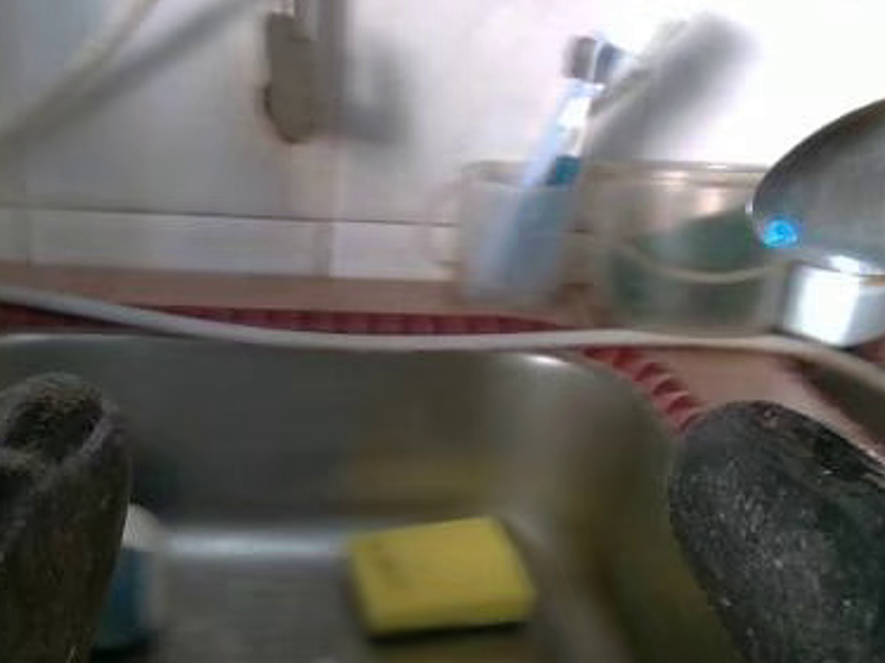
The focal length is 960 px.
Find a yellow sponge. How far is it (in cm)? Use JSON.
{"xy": [427, 576], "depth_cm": 54.4}
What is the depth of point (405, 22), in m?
0.560
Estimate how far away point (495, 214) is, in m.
0.547
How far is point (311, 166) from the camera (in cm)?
59.0
